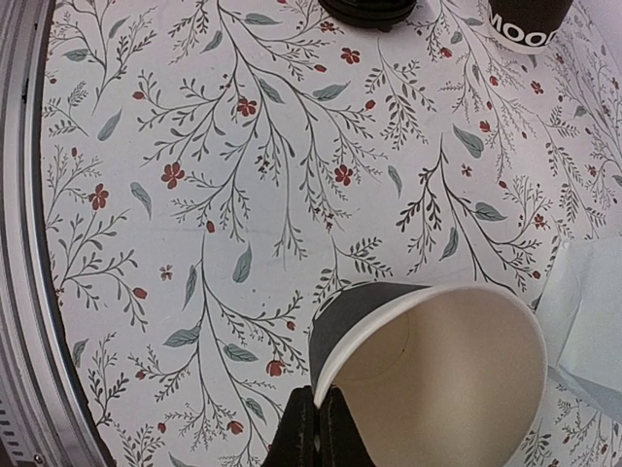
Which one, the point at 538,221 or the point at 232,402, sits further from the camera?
the point at 538,221

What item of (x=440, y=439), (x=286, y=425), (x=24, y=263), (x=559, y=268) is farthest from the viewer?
(x=559, y=268)

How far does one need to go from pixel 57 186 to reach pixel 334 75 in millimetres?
241

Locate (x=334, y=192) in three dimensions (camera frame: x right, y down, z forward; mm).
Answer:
(15, -27, 231)

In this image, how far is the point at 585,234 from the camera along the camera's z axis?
253 mm

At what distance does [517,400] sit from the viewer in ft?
0.335

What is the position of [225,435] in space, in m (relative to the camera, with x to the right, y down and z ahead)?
(-0.063, 0.149, 0.205)

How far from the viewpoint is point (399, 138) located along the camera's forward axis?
241 mm

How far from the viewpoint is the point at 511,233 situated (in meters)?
0.243

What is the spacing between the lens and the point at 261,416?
0.686ft

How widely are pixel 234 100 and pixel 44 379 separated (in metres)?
0.277

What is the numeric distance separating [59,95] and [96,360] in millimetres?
227

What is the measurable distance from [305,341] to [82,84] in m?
0.282

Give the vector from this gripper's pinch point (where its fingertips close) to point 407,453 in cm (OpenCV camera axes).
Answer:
(4.1, 4.6, 2.6)

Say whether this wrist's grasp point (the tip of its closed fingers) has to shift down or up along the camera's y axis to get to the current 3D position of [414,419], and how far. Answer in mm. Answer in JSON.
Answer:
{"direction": "down", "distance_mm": 39}

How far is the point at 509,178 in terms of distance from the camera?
0.814 feet

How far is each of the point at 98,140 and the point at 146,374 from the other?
0.597 feet

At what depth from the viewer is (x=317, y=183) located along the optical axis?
23.1 centimetres

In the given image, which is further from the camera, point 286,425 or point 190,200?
point 190,200

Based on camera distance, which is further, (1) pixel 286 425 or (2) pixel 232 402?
(2) pixel 232 402

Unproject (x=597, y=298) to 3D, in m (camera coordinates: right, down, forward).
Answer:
(0.204, 0.048, 0.173)

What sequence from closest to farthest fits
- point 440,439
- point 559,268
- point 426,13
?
point 440,439, point 559,268, point 426,13

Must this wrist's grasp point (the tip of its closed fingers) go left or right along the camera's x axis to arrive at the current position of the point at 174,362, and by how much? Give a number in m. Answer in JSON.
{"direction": "left", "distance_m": 0.099}

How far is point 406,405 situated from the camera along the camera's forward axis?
0.149m

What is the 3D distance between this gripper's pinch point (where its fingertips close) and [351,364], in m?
0.101

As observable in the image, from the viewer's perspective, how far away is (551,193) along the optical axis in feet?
0.827

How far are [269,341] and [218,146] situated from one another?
141mm
